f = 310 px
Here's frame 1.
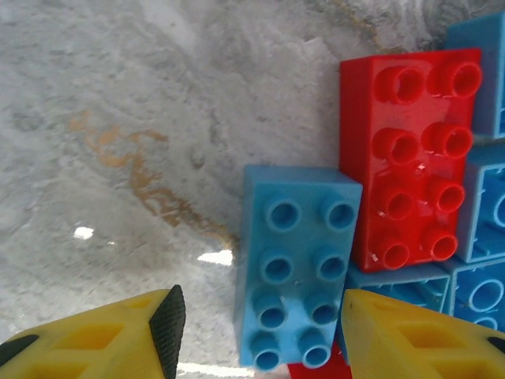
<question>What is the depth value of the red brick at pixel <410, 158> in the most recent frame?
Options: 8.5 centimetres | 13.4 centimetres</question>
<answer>8.5 centimetres</answer>
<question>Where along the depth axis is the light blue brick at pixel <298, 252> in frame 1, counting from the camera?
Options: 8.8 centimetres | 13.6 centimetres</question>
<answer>8.8 centimetres</answer>
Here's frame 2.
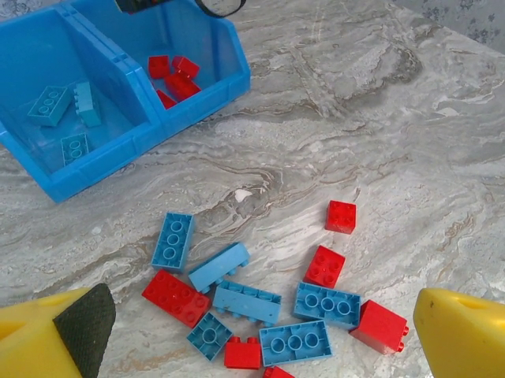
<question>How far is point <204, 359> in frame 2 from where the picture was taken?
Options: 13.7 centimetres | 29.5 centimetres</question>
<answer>29.5 centimetres</answer>
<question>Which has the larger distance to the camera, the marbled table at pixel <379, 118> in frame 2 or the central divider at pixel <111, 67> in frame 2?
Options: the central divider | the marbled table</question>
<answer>the marbled table</answer>
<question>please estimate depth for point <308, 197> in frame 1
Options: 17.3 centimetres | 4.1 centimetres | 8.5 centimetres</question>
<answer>8.5 centimetres</answer>
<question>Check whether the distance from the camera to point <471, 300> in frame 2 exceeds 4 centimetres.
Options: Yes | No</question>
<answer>Yes</answer>
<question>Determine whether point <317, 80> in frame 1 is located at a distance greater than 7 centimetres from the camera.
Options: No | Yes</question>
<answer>Yes</answer>
